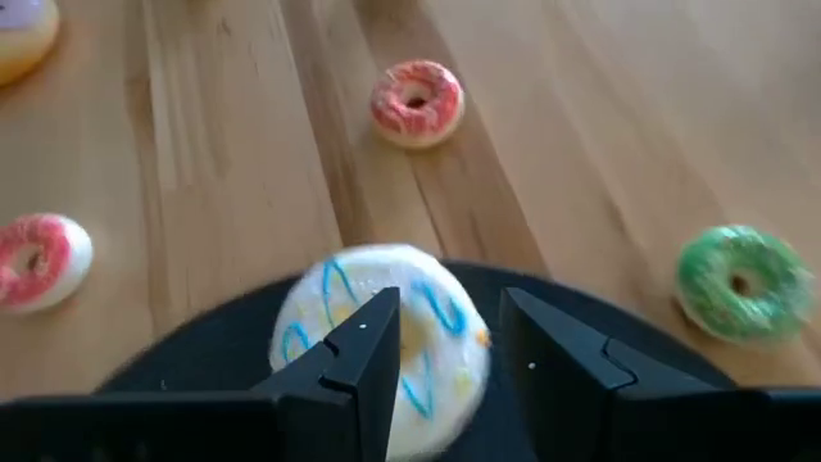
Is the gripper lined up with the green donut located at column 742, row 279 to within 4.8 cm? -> nope
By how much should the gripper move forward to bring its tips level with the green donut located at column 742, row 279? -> around 4.9 cm
